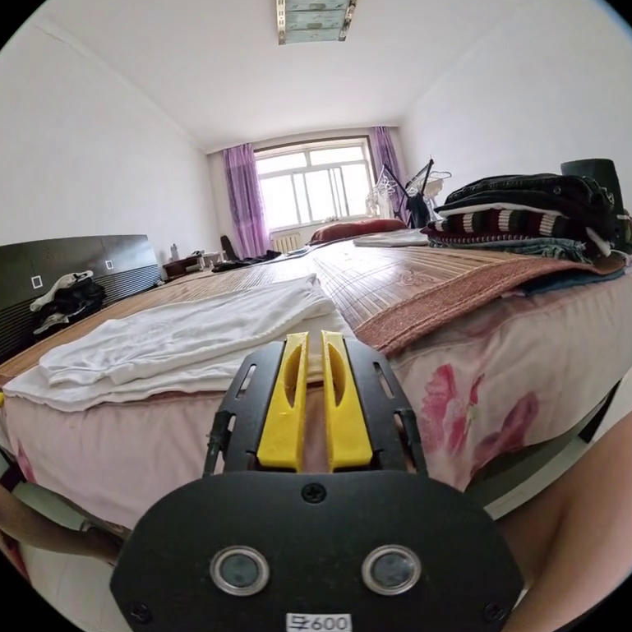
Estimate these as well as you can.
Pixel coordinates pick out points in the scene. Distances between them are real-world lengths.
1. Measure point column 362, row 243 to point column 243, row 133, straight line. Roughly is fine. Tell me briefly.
That's roughly 4.1 meters.
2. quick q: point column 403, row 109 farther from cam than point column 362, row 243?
yes
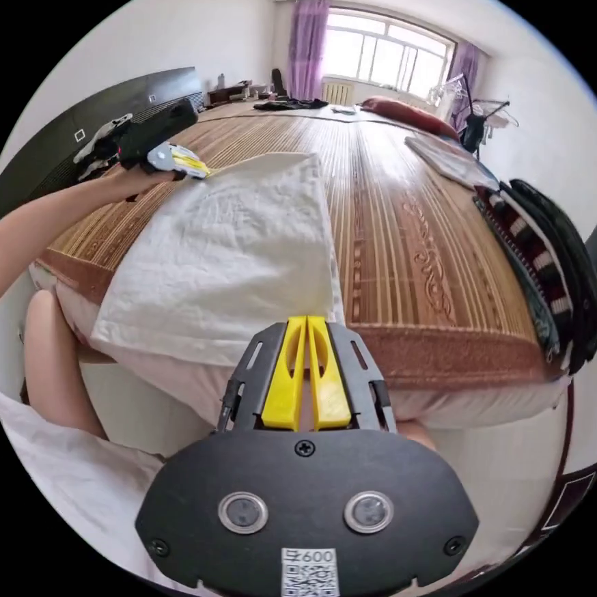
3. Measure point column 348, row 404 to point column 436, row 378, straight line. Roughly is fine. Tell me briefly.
That's roughly 0.2 meters.
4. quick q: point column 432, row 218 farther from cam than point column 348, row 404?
yes
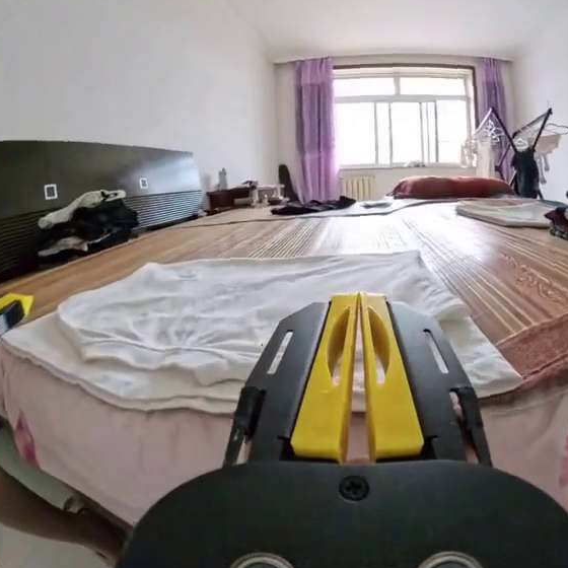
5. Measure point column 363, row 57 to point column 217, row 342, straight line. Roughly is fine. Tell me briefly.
That's roughly 4.9 meters.
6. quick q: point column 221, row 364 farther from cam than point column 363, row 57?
no
